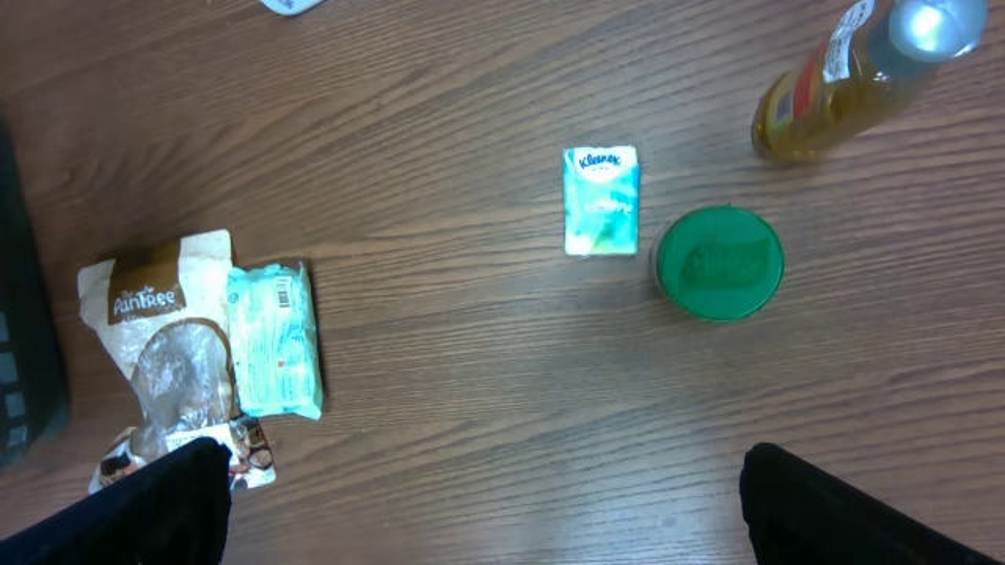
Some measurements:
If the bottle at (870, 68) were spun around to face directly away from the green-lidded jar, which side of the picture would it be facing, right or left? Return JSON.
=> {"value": "right"}
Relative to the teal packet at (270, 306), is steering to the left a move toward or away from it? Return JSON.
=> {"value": "toward"}
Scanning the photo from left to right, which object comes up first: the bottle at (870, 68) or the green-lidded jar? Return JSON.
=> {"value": "the green-lidded jar"}
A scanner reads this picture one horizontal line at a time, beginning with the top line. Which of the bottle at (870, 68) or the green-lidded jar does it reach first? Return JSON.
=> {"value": "the bottle"}
